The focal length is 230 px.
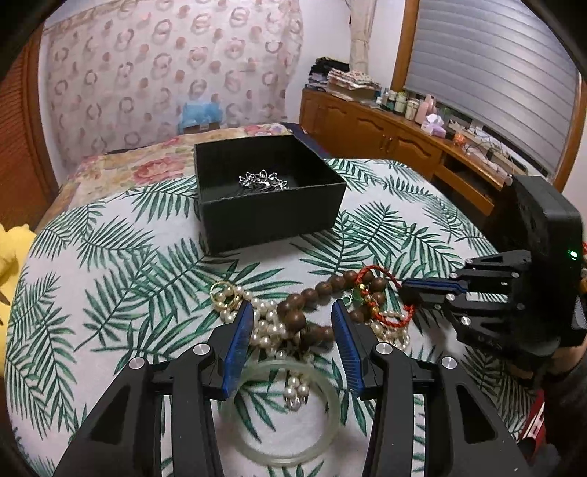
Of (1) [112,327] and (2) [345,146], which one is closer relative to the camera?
(1) [112,327]

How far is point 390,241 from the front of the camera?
9.23 inches

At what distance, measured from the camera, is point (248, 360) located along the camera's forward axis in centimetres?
13.6

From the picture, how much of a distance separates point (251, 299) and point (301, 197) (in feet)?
0.300

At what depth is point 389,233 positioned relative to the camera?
0.243 metres

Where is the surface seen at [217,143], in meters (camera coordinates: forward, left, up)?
(0.233, 0.089, 0.124)

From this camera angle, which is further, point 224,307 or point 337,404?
point 224,307

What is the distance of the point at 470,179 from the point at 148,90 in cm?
231.7

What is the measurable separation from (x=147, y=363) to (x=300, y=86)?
2.367 m

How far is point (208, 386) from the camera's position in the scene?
0.202ft

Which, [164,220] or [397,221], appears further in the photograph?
[397,221]

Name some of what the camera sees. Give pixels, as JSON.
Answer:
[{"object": "small gold ring", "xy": [222, 290]}, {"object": "silver chain", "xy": [262, 181]}]

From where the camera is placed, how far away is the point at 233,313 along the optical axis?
151mm

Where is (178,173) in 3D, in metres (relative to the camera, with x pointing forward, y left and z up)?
(0.836, 0.492, 0.326)

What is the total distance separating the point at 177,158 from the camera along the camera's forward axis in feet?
3.065

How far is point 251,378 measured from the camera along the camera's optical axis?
128mm

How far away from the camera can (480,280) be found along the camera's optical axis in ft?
0.468

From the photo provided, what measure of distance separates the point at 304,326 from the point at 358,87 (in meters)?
1.735
